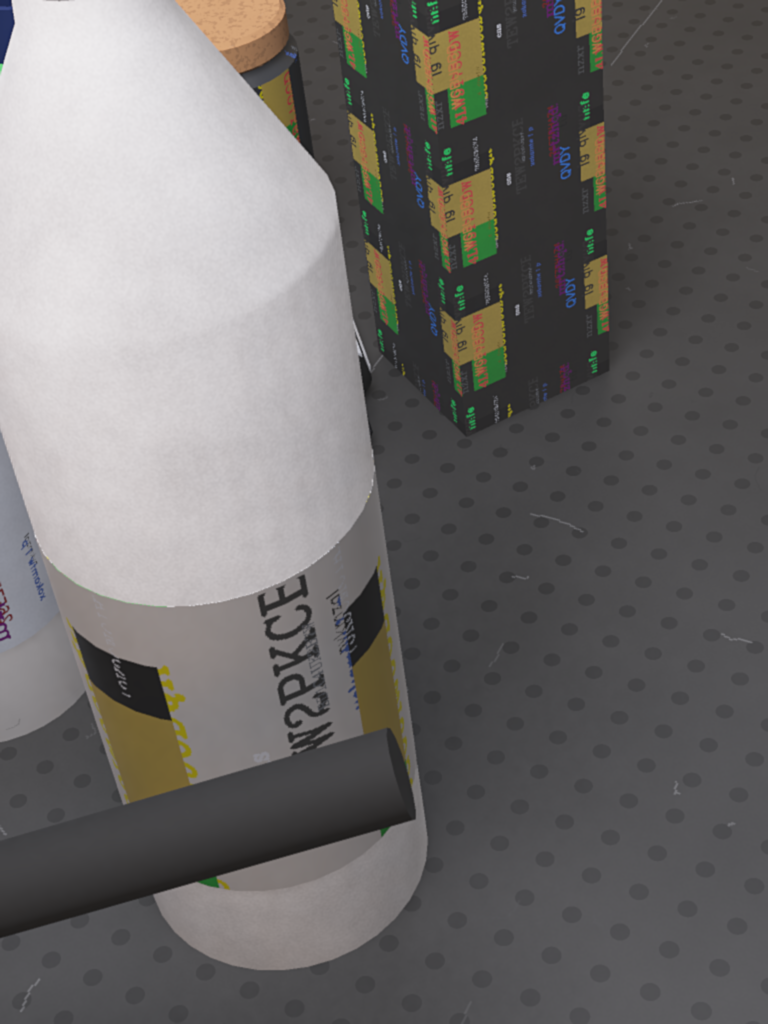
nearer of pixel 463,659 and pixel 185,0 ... Pixel 463,659.
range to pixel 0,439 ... 535 mm.
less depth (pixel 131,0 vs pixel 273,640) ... Pixel 131,0.
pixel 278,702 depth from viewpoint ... 446 mm.
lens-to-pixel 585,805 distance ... 556 mm.
